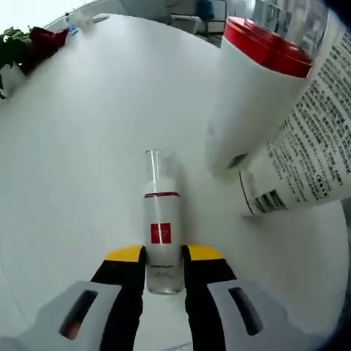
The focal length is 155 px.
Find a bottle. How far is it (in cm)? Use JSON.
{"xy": [162, 233], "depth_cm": 10.1}
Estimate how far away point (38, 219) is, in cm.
15.4
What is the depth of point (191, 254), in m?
0.09
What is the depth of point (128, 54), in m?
0.25
